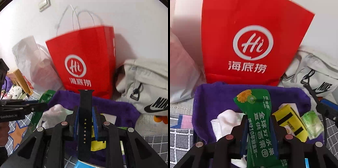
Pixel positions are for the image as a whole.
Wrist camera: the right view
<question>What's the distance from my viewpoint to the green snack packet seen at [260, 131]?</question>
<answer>10.6 cm.</answer>
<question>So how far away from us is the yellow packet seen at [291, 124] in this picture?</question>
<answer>22.0 cm.</answer>
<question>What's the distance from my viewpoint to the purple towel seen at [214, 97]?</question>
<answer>25.2 cm.</answer>
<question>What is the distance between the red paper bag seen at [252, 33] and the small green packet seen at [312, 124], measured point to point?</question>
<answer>26.8 cm.</answer>
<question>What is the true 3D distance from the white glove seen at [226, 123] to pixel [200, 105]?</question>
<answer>9.4 cm.</answer>
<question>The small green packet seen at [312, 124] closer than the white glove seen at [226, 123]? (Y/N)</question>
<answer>N.</answer>
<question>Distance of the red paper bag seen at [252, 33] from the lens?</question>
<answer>18.2 cm.</answer>
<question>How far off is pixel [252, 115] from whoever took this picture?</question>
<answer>11.4 cm.</answer>
